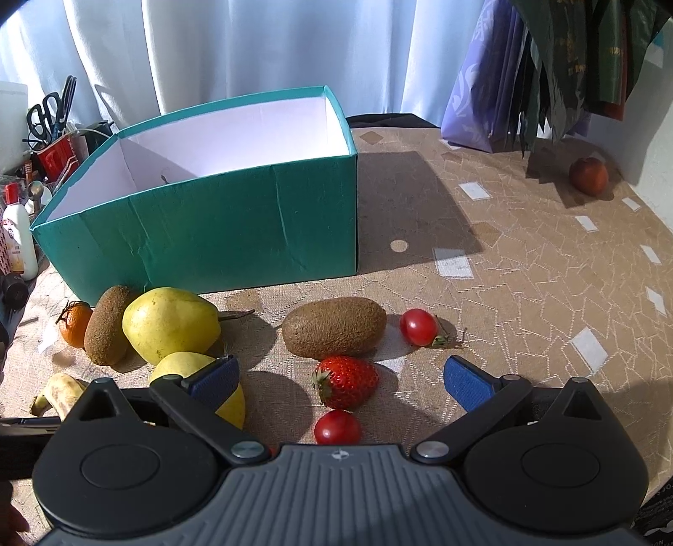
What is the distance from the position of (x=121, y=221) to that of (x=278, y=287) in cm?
14.1

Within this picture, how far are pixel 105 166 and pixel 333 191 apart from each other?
0.310 m

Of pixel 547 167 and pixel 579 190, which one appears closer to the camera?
pixel 579 190

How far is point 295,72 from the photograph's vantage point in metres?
0.486

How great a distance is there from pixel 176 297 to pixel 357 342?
0.401ft

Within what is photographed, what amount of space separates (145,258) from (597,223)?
0.528 metres

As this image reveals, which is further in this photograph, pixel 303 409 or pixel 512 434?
pixel 303 409

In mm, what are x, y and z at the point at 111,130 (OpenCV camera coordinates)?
(-494, -332, 482)

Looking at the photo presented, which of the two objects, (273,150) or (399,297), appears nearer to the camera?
(399,297)

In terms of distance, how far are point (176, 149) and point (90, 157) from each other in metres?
0.120

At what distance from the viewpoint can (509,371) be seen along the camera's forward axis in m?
0.203

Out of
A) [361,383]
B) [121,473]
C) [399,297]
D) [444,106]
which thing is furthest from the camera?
[444,106]

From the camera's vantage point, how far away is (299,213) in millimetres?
212

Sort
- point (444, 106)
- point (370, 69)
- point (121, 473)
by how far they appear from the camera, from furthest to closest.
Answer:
point (444, 106), point (370, 69), point (121, 473)

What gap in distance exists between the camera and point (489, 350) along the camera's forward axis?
217 millimetres

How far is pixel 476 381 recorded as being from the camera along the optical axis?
0.098 meters

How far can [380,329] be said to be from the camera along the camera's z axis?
0.649 ft

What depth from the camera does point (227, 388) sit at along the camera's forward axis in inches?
4.41

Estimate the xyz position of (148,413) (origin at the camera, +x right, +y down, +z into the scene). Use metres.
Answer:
(-0.057, 0.038, 0.074)

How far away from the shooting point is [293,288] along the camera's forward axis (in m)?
0.261

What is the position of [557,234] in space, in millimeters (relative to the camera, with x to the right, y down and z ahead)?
(256, -58, 305)

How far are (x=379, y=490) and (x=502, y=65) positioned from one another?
0.517 m

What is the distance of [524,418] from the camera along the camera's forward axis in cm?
7.5
